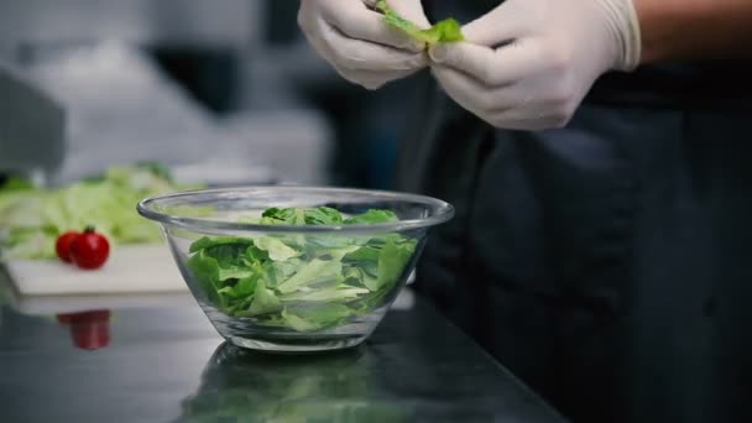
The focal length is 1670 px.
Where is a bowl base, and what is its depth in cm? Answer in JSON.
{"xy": [297, 344], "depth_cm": 120.3}
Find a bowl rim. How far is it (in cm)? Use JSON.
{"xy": [260, 228], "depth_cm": 115.4}
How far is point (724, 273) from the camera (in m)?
1.682
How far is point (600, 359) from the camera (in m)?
1.667
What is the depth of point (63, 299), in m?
1.400
